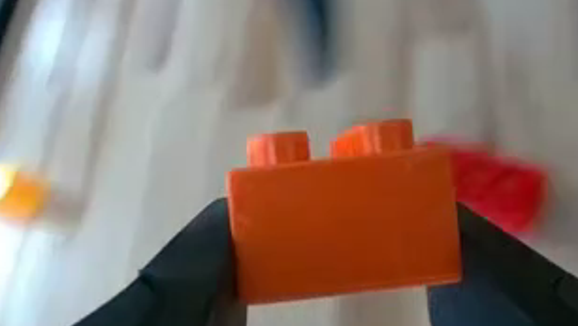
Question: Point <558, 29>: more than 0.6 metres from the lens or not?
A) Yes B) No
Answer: B

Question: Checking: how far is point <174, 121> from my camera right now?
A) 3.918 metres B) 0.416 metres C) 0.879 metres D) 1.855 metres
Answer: B

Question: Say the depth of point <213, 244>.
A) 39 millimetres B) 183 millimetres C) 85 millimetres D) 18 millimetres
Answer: C

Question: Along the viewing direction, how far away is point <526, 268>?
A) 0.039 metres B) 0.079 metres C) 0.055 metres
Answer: B

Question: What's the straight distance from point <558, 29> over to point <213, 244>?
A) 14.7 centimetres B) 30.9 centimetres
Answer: B

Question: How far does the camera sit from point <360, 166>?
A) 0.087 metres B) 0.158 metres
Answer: A

